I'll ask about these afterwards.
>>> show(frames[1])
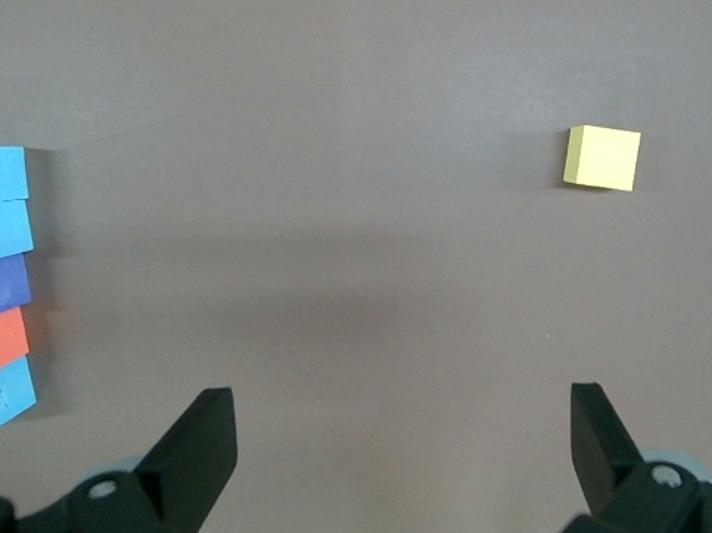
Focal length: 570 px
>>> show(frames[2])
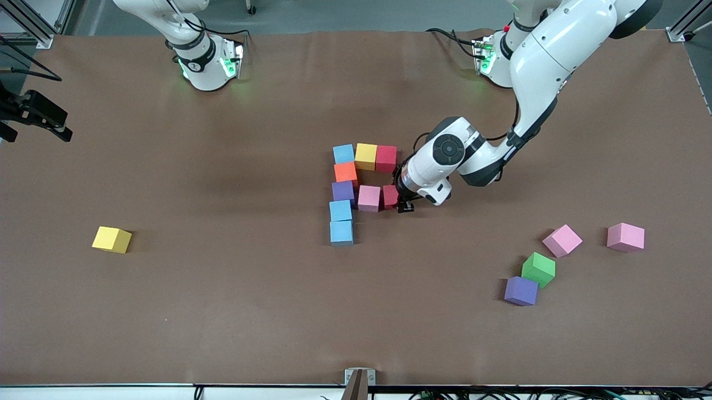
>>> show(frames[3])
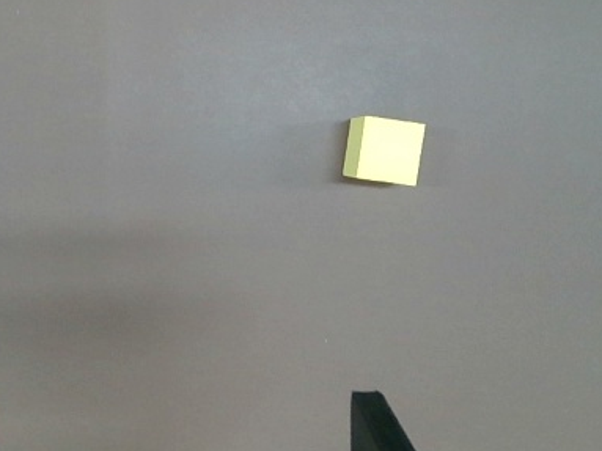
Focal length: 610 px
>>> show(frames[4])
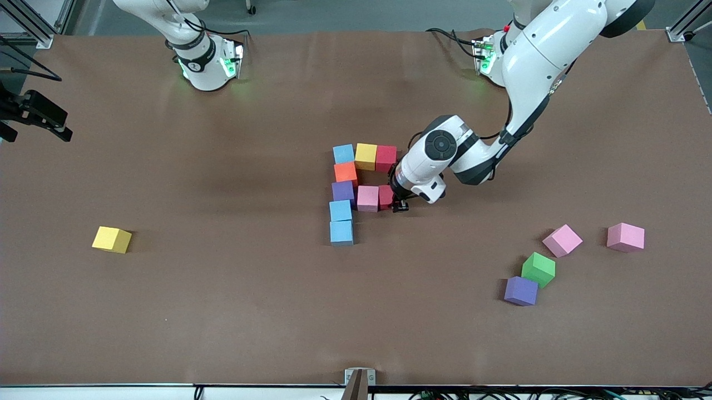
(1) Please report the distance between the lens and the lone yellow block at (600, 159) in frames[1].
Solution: 59.2 cm
